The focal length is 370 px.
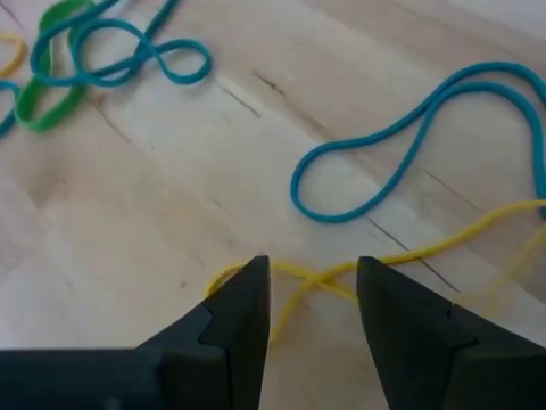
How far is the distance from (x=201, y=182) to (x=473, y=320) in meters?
0.10

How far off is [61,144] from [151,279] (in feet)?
0.25

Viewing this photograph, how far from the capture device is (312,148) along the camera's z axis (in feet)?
0.42

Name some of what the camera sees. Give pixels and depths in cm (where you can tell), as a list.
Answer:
- teal rubber band [435,103]
- yellow rubber band [414,253]
- wooden table [120,216]: 13.9 cm

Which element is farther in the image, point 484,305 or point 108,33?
point 108,33

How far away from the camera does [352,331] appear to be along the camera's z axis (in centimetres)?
10.6

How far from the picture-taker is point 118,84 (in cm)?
16.0

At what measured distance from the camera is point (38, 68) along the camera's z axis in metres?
0.17

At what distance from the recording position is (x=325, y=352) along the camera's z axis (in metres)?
0.11

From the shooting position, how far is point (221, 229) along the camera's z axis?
0.416 ft

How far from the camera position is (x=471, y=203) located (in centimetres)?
10.9

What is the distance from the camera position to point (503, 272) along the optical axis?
101 millimetres

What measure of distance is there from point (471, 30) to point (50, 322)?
0.595 feet

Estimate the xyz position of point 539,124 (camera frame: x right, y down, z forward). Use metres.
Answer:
(0.082, -0.025, 0.110)

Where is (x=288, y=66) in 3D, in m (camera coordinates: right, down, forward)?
(0.006, -0.053, 0.142)

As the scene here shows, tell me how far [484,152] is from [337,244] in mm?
54

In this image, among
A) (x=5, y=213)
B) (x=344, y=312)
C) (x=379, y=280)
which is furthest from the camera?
(x=5, y=213)

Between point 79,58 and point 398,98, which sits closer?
point 398,98
